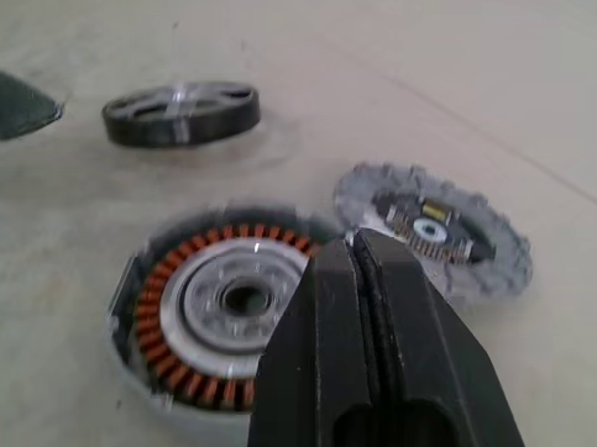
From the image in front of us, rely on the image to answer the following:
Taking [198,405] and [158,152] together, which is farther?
[158,152]

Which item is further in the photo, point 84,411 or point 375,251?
point 84,411

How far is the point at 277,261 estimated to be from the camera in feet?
0.616

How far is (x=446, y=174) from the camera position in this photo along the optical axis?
25.8 centimetres

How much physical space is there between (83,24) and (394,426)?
0.424 meters

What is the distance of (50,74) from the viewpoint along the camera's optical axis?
1.093 feet

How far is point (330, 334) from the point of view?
2.53 inches

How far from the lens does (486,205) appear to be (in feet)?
0.757

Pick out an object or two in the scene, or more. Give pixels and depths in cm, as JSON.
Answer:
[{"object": "housing", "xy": [218, 315], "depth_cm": 17.1}]

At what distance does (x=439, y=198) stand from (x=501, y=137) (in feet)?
0.276

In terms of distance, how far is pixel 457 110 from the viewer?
301 mm

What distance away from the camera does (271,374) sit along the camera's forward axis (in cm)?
6.2

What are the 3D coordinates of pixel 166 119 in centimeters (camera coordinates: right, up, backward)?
(-6.3, 5.0, -23.3)

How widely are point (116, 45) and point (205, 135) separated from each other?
181mm

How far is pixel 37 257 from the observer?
21.4cm

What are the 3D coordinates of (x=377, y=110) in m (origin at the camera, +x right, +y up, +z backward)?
(0.049, 0.071, -0.300)

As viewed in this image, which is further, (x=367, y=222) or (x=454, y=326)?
(x=367, y=222)

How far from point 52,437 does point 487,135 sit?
0.852 feet
